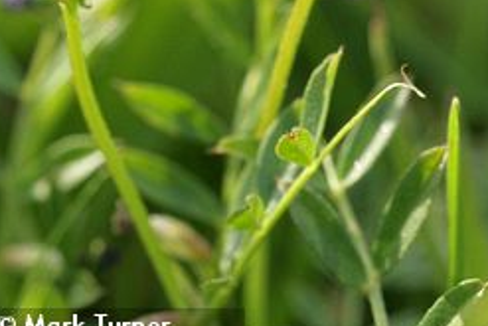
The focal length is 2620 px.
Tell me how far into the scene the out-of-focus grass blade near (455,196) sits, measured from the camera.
roughly 42.4 cm
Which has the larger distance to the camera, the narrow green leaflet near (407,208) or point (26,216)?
point (26,216)
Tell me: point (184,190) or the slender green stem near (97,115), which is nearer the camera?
the slender green stem near (97,115)
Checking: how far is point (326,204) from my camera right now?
roughly 44.2 cm
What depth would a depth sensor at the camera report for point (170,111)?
roughly 48.0 cm
